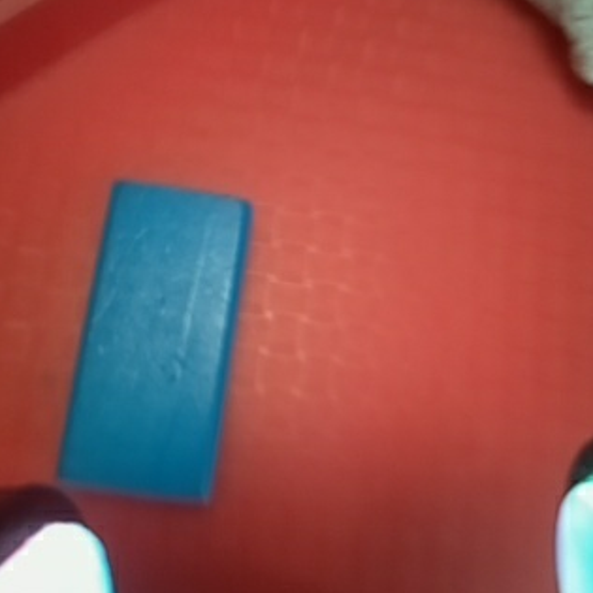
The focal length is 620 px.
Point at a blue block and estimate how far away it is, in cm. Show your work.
Location: (145, 413)
Edges: (133, 494), (184, 190)
Span in pixels = sqrt((184 - 133)**2 + (494 - 190)**2) = 308 px
True span ~ 6.3 cm
Distance from the camera = focal length * true span / span in pixels = 620 * 6.3 / 308 = 12.7 cm
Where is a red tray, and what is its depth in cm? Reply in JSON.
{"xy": [511, 266], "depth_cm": 15.6}
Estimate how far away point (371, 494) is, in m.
0.142
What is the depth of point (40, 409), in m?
0.132
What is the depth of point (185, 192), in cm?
13.1
